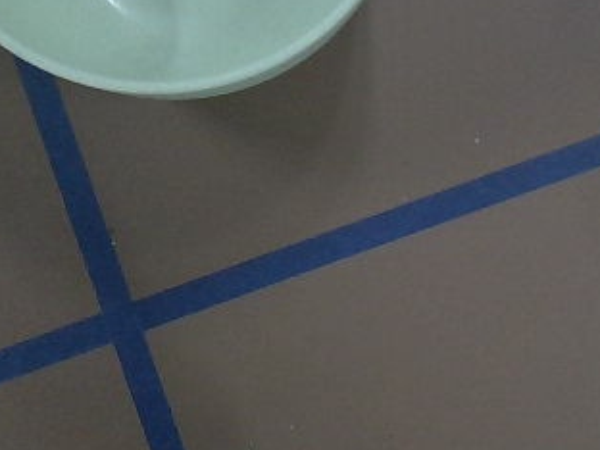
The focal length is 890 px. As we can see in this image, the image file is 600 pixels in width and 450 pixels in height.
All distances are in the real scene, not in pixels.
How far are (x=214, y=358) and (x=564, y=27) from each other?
0.156 meters

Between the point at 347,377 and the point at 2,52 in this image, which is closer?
the point at 347,377

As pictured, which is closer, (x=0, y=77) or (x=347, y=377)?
(x=347, y=377)

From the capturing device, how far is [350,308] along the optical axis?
0.285m

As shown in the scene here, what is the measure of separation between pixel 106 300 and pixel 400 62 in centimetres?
12.1

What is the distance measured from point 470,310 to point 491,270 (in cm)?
1.5

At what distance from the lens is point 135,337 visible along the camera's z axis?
0.290 m

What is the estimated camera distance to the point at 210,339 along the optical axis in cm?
28.8

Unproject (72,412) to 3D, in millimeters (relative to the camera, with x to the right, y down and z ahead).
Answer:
(-71, 59, 289)

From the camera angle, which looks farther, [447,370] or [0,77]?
[0,77]

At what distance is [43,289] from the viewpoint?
29.5cm

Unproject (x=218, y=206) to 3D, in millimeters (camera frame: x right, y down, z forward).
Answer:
(-26, -6, 293)

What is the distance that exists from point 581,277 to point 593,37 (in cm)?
7.9

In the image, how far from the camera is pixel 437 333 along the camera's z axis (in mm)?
281

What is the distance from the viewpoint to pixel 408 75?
0.292 metres

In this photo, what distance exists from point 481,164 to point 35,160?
143 millimetres

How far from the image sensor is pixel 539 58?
28.9cm

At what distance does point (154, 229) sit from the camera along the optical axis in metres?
0.294

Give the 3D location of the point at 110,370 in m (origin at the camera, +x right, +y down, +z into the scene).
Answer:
(-0.059, 0.046, 0.290)

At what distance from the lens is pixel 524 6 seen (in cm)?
29.1

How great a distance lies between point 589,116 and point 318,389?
0.409 feet
